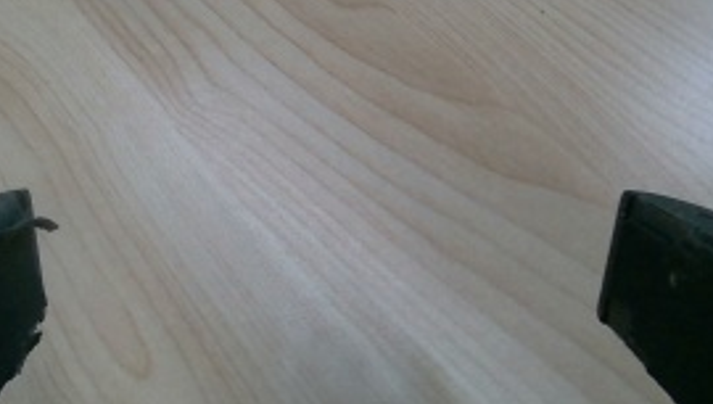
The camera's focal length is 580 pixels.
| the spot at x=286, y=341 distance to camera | 14 cm |
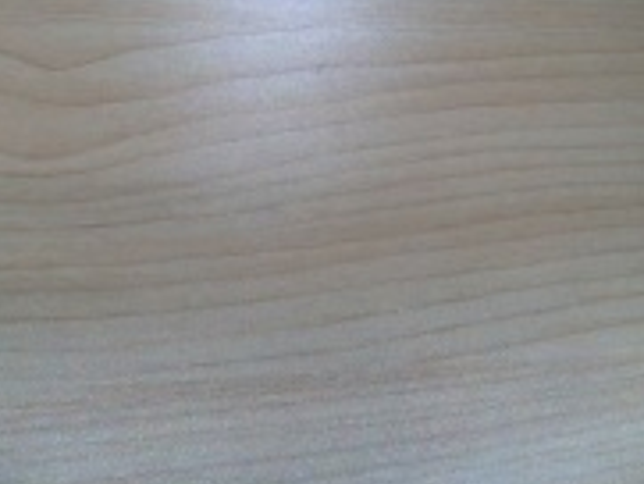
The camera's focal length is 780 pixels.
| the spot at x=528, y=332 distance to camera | 15 cm |
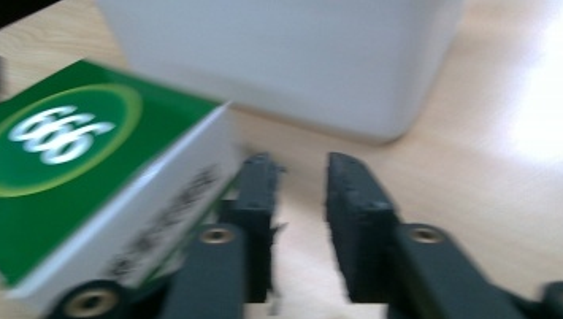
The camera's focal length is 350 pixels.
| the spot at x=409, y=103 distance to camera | 17 cm |
